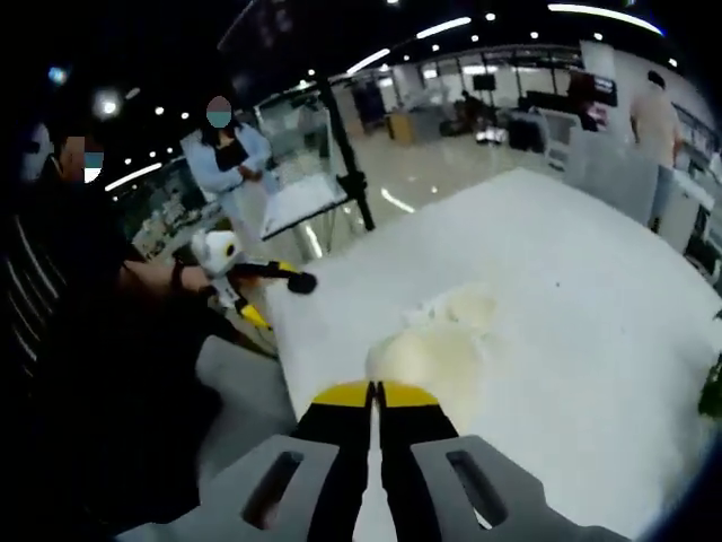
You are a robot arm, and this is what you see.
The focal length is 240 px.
### Compare the spot at (554, 322) with the spot at (361, 129): which one is closer to the camera?
spot at (554, 322)

### Pick the farther one: the spot at (348, 182) or the spot at (454, 108).
spot at (454, 108)

### Compared to the spot at (234, 282), how much farther from the lens is the spot at (326, 177) in millimetres? A rough figure will do. Number only.
355

### The spot at (339, 252) — depth in millimetres? A rough figure will do. Number only.
702

### For the log: distance between the spot at (339, 252) and the spot at (454, 108) in millimetres? A rough figure will do. Number only.
5502

### Please give distance of the spot at (361, 129) from the spot at (554, 322). Use millimetres. A rough figure will do. Number only.
6020

### Estimate the distance that separates the spot at (326, 177) and the spot at (234, 282). Use millimetres. A rough figure will do. Number only.
502

